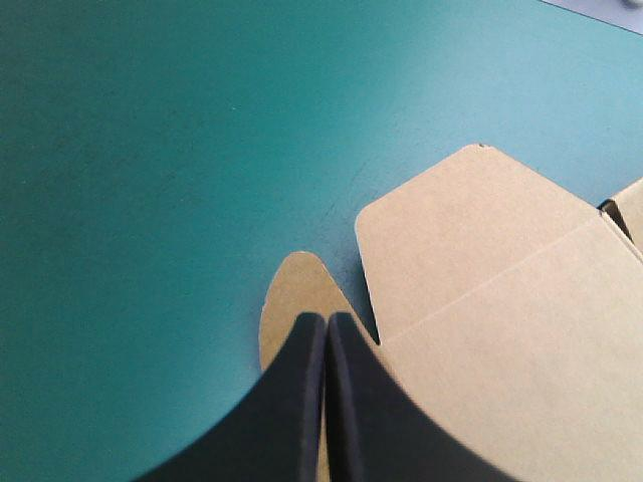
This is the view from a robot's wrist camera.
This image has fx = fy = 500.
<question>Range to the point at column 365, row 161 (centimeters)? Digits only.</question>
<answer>47.6</answer>
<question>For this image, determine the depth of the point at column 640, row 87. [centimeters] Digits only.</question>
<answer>50.7</answer>
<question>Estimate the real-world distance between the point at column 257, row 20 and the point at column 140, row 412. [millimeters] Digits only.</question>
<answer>410</answer>
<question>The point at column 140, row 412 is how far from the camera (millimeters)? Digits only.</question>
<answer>385</answer>
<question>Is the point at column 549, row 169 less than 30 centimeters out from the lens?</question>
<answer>no</answer>
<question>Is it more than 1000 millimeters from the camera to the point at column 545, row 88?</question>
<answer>no</answer>
